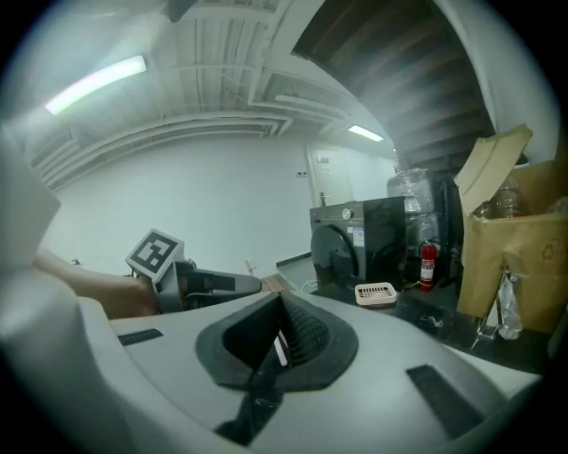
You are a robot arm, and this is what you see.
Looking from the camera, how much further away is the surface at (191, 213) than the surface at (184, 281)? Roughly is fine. About 5 feet.
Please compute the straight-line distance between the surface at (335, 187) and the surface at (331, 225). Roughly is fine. Approximately 7 feet.
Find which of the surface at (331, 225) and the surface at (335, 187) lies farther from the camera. The surface at (335, 187) is farther.
